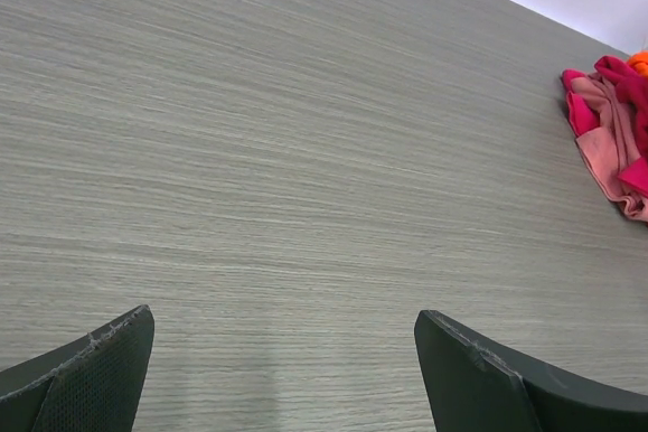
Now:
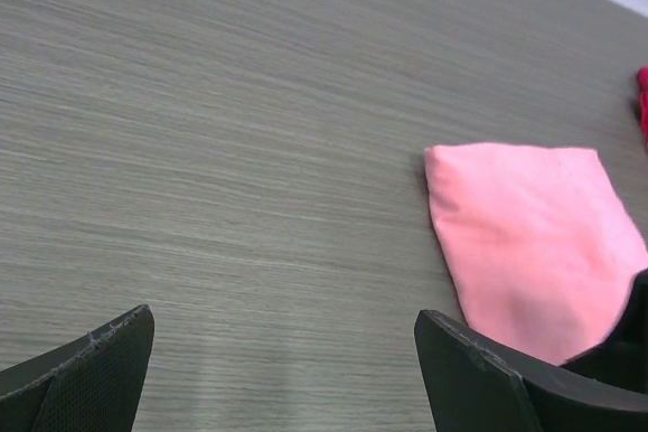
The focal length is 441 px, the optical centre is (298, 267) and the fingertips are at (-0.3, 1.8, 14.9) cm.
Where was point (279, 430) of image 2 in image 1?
out of view
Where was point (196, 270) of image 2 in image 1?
[146, 279]
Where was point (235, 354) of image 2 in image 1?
[194, 365]
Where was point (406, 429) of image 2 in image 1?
[378, 428]
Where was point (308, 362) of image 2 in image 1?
[272, 367]
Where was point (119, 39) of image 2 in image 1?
[49, 42]
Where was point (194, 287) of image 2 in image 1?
[145, 296]
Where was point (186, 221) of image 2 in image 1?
[133, 228]
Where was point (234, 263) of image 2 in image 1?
[187, 269]
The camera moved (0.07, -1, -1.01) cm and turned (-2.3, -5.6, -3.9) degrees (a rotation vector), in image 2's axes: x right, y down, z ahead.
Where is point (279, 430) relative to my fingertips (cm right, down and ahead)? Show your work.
Match in image 1: out of view, so can't triangulate
Estimated depth ≈ 24.5 cm
Right of the camera = (x − centre x) × depth / focal length = (279 − 298) × 24.5 / 441 = -1.1 cm
Down from the camera = (y − centre y) × depth / focal length = (430 − 267) × 24.5 / 441 = 9.1 cm
Offset = (right, down, depth) − fingertips = (-1.1, 9.1, 24.5) − (-0.3, 1.8, 14.9) = (-0.8, 7.3, 9.6) cm
Between the fingers? no
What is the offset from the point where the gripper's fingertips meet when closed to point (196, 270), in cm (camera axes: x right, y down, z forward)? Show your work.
Match in image 1: (146, 279)
Lens distortion: small
Without the rotation = (146, 279) rotated by (2.3, 5.6, 3.9) degrees = (193, 253)
Parallax in y = 253 − 270 = -17 px
Pixels from centre = 253 − 267 = -14 px
Depth = (focal length × move down − pixels from centre × move ahead) / parallax = (441 × (-1) − (-14) × (-1.01)) / (-17) = (-441 − 14.14) / (-17) = -455.14 / (-17) = 26.8 cm
Right of the camera = (x − centre x) × depth / focal length = (196 − 298) × 26.8 / 441 = -6.2 cm
Down from the camera = (y − centre y) × depth / focal length = (270 − 267) × 26.8 / 441 = 0.2 cm
Offset = (right, down, depth) − fingertips = (-6.2, 0.2, 26.8) − (-0.3, 1.8, 14.9) = (-5.9, -1.6, 11.9) cm
Between the fingers? no
